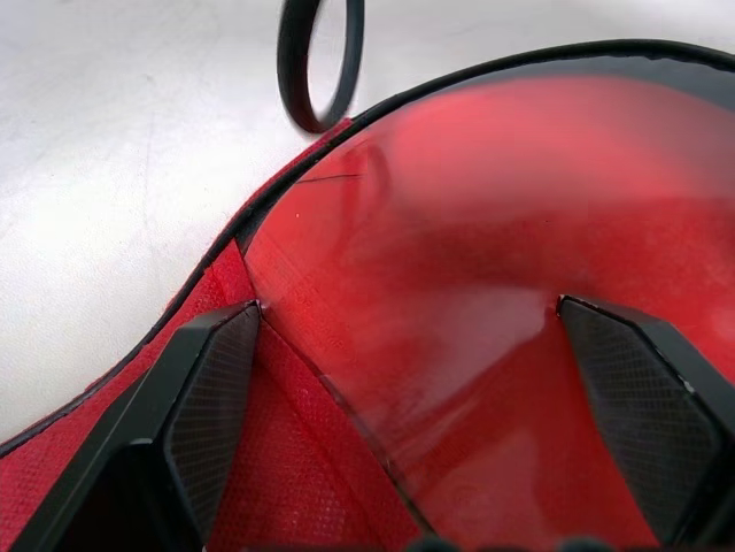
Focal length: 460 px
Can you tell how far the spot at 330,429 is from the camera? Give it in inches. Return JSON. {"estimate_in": 3.5}
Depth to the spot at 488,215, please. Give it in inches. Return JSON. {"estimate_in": 4.5}
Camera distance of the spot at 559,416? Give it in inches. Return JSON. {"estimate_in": 3.7}
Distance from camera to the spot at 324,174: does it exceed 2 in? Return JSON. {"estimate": true}
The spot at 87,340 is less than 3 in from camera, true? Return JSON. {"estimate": false}
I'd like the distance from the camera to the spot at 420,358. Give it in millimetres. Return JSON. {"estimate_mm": 99}
